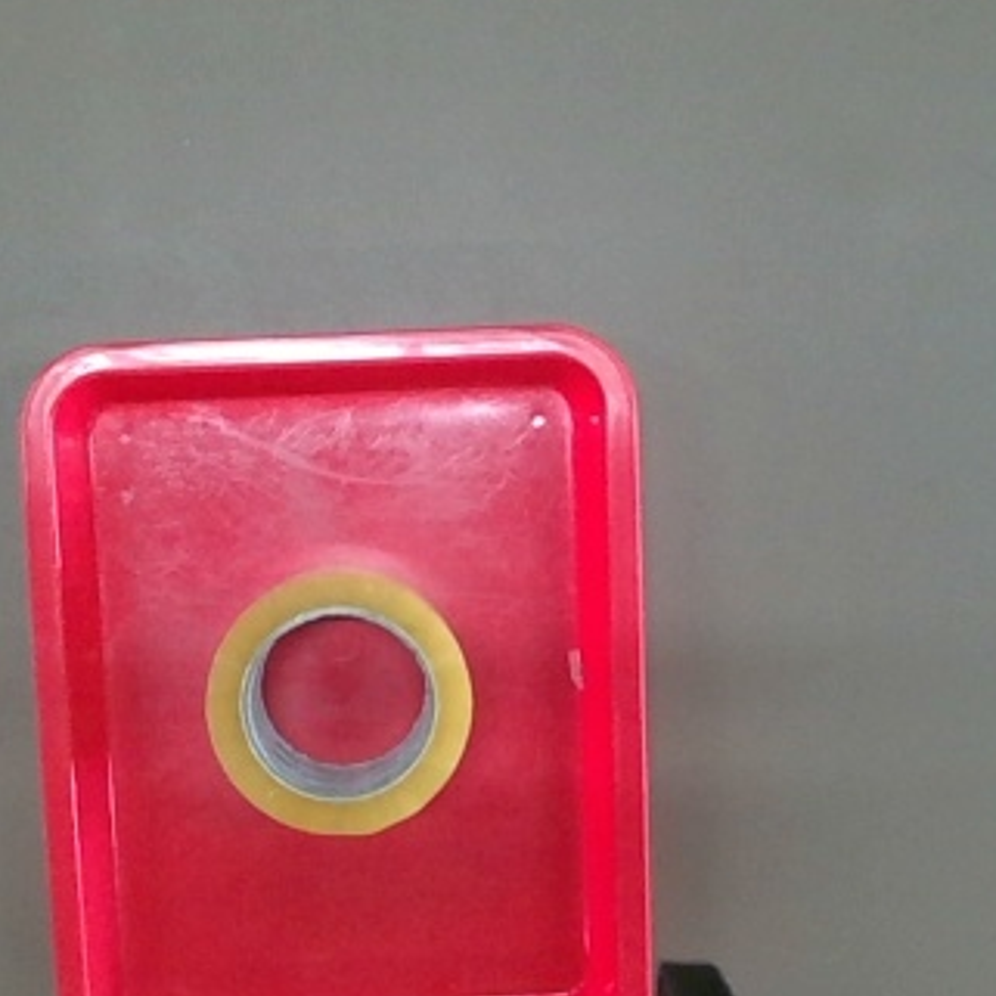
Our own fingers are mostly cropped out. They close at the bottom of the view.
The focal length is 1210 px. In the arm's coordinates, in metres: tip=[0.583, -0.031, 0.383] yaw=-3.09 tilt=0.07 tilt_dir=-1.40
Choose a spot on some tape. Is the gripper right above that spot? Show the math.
Tape: pixel (311, 795)
Where the gripper would land: (369, 648)
Offset right in the picture ≈ -0.025 m
Offset up in the picture ≈ -0.057 m
Picture right, in the arm's axes = (cos(yaw), sin(yaw)) = (cos(-3.09), sin(-3.09)) = (-0.999, -0.052)
Picture up, in the arm's axes = (-sin(yaw), cos(yaw)) = (0.052, -0.999)
Move = offset right × picture right + offset up × picture up = -0.025 × (-0.999, -0.052) + (-0.057) × (0.052, -0.999) = (0.022, 0.058) m
Goal = tip + move = (0.583, -0.031) + (0.022, 0.058) = (0.605, 0.027) m
Length of the move = √(0.022² + 0.058²) = 0.062 m
Lined up (within 0.02 m)? 0.062 ≥ 0.02, so no
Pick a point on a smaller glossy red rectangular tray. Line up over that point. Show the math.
Smaller glossy red rectangular tray: pixel (237, 951)
Where the gripper would land: (369, 648)
Offset right in the picture ≈ -0.064 m
Offset up in the picture ≈ -0.143 m
Picture right, in the arm's axes = (cos(yaw), sin(yaw)) = (cos(-3.09), sin(-3.09)) = (-0.999, -0.052)
Picture up, in the arm's axes = (-sin(yaw), cos(yaw)) = (0.052, -0.999)
Move = offset right × picture right + offset up × picture up = -0.064 × (-0.999, -0.052) + (-0.143) × (0.052, -0.999) = (0.057, 0.146) m
Goal = tip + move = (0.583, -0.031) + (0.057, 0.146) = (0.640, 0.115) m
Length of the move = √(0.057² + 0.146²) = 0.157 m
Lined up already (within 0.02 m)? 0.157 ≥ 0.02, so no
